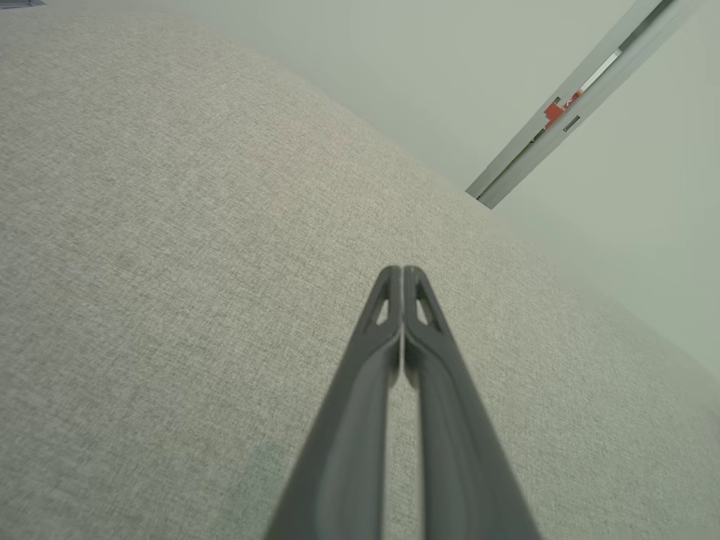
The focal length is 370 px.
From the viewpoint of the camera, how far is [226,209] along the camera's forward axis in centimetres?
22.8

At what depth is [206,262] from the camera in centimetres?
20.1

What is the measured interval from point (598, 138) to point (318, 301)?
69.3 cm

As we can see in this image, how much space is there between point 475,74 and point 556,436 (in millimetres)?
614

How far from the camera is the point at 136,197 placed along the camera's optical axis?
204mm

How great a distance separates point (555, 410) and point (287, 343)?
8.10 inches

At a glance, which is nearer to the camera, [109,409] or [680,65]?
[109,409]

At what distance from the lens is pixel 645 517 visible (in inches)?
9.61

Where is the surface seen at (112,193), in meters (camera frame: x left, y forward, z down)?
(0.131, 0.199, -0.040)

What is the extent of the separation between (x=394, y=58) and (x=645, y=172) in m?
0.539

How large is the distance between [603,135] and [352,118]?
531 millimetres

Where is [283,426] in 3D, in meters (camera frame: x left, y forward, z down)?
(0.035, 0.173, 0.072)

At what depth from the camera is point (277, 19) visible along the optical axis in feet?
2.164

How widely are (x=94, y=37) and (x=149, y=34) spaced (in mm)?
52

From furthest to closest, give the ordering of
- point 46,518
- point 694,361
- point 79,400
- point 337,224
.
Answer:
point 694,361
point 337,224
point 79,400
point 46,518

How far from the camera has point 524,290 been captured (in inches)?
13.70

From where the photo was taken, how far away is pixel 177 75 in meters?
0.295

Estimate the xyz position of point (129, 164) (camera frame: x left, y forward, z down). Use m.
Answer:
(0.132, 0.216, -0.061)

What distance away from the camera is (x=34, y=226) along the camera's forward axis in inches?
6.75

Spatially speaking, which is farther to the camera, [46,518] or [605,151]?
[605,151]

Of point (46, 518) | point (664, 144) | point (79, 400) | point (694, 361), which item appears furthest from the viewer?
point (664, 144)

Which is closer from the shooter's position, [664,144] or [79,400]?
[79,400]

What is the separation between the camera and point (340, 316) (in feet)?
0.724
